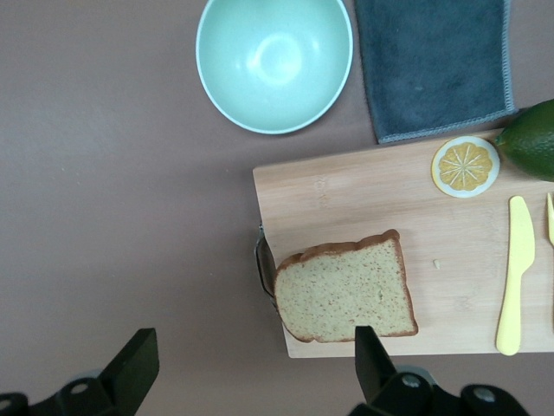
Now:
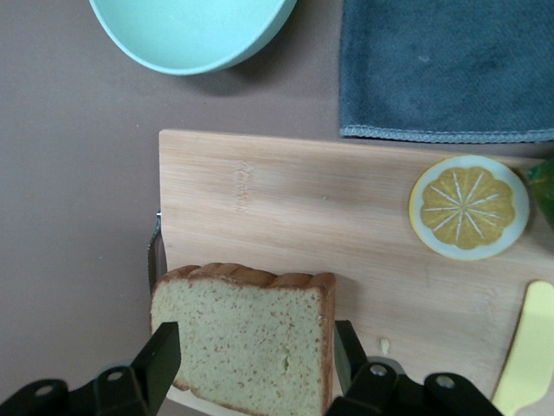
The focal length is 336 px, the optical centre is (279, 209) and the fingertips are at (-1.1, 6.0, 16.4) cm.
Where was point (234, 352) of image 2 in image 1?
[343, 300]
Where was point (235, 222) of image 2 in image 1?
[321, 215]
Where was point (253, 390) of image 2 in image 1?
[361, 321]
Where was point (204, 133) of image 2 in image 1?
[286, 163]
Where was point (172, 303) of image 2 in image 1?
[291, 282]
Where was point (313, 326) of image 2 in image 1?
[393, 264]
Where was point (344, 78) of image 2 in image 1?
[374, 109]
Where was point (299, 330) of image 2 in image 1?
[385, 270]
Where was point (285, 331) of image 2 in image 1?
[375, 274]
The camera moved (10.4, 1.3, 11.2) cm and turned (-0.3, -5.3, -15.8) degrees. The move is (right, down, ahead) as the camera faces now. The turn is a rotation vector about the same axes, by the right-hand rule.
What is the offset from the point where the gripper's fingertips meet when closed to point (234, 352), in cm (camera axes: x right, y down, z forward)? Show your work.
Same point in image 1: (343, 300)
Lens distortion: small
With the camera's turn undone = (343, 300) rotated by (0.3, 5.3, 15.8) degrees = (348, 318)
Disparity in x = 348 - 234 = 114 px
Pixels from centre = 348 - 279 = 69 px
Depth = (focal length × move right - pixels from centre × move ahead) / disparity = (336 × 10.4 - 69 × 11.2) / 114 = (3494.4 - 772.8) / 114 = 2721.6 / 114 = 23.9 cm
Right of the camera = (x - centre x) × depth / focal length = (234 - 279) × 23.9 / 336 = -3.2 cm
Down from the camera = (y - centre y) × depth / focal length = (352 - 209) × 23.9 / 336 = 10.2 cm
From the fingertips = (right, down, depth) - fingertips = (-3.2, 10.2, 23.9) - (-1.1, 6.0, 16.4) = (-2.1, 4.2, 7.5) cm
Would the fingertips close on that exact spot? no
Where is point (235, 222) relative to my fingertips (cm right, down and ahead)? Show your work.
Same point in image 1: (321, 215)
Lens distortion: small
With the camera's turn undone = (321, 215) rotated by (0.3, 5.3, 15.8) degrees = (350, 229)
Disparity in x = 350 - 235 = 115 px
Pixels from centre = 350 - 279 = 71 px
Depth = (focal length × move right - pixels from centre × move ahead) / disparity = (336 × 10.4 - 71 × 11.2) / 115 = (3494.4 - 795.2) / 115 = 2699.2 / 115 = 23.5 cm
Right of the camera = (x - centre x) × depth / focal length = (235 - 279) × 23.5 / 336 = -3.1 cm
Down from the camera = (y - centre y) × depth / focal length = (222 - 209) × 23.5 / 336 = 0.9 cm
From the fingertips = (right, down, depth) - fingertips = (-3.1, 0.9, 23.5) - (-1.1, 6.0, 16.4) = (-2.0, -5.1, 7.1) cm
Would the fingertips close on that exact spot? no
